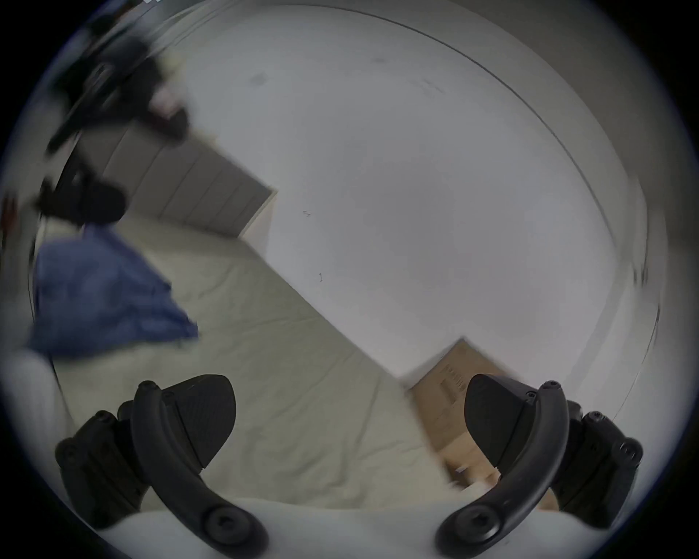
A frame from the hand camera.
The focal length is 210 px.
Looking through the camera, pixel x=403, y=132 is about 112.6cm away.
Between pixel x=374, y=175 and pixel x=424, y=420, the one closer to the camera is pixel x=424, y=420.
Ranking pixel x=450, y=224 and pixel x=221, y=302 by depth, the farther comes out as pixel x=450, y=224.
Going straight from pixel x=488, y=348 to pixel x=403, y=132 covers 156.4cm.
Pixel x=341, y=318 lies at roughly 122.7cm from the camera.
